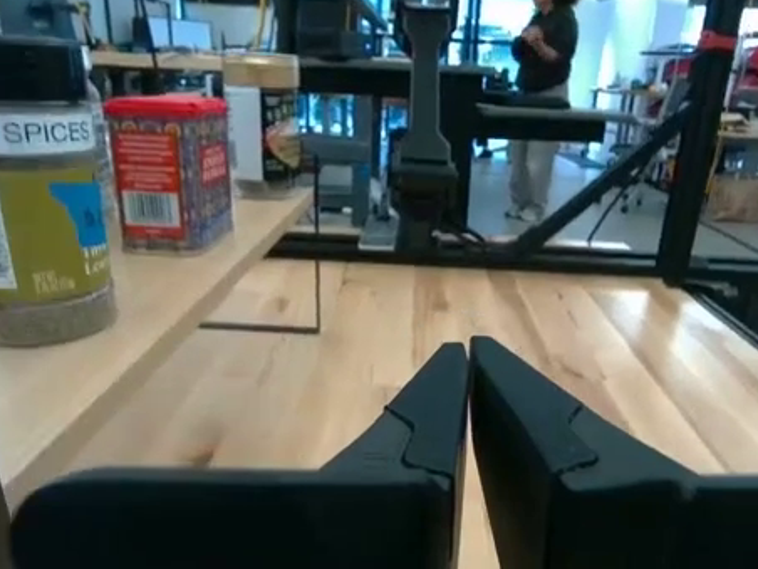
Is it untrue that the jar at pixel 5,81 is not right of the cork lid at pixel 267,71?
no
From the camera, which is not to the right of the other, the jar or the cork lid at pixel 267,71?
the jar
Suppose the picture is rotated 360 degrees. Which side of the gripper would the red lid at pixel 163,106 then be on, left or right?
left
